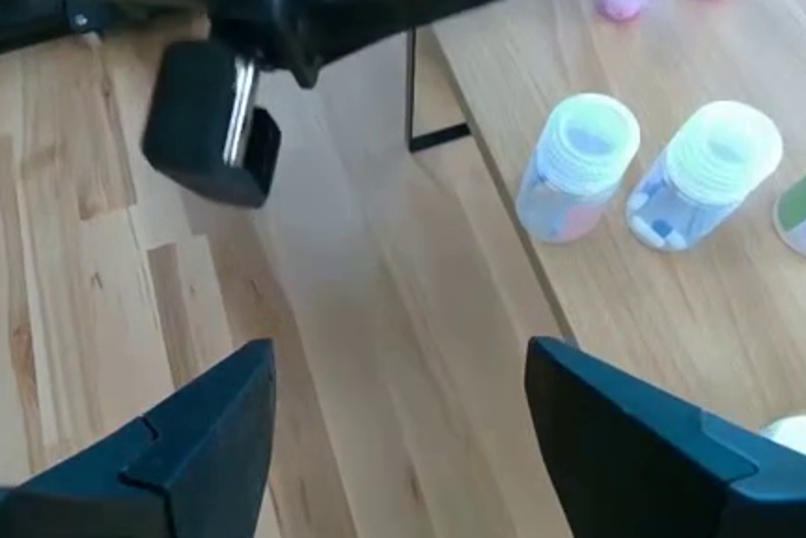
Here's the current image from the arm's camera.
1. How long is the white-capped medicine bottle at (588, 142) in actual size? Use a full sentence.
Based on the photo, the length of the white-capped medicine bottle at (588, 142) is estimated at 0.064 m.
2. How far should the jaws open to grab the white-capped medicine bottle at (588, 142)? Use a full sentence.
Measured across, the white-capped medicine bottle at (588, 142) comes to 0.032 m.
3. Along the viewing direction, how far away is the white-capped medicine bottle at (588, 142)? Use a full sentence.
From the viewpoint of this photo, the white-capped medicine bottle at (588, 142) is 0.222 m away.
